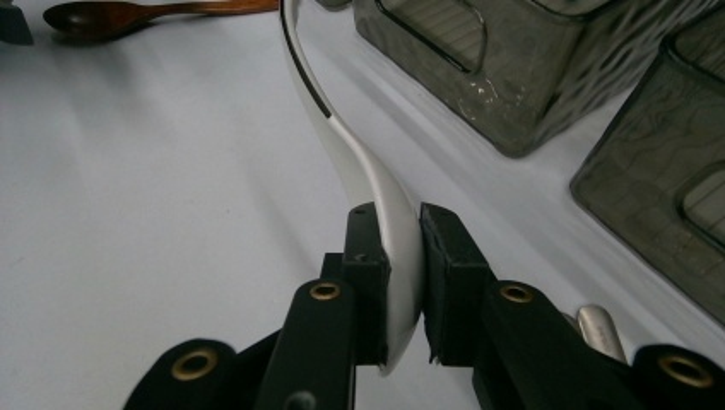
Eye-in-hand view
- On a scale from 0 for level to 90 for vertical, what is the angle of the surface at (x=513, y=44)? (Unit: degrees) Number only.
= 88
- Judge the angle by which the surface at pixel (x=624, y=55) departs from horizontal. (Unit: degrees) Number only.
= 88
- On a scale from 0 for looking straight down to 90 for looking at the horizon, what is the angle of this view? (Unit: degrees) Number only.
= 32
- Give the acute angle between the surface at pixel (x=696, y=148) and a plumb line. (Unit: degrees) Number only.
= 1
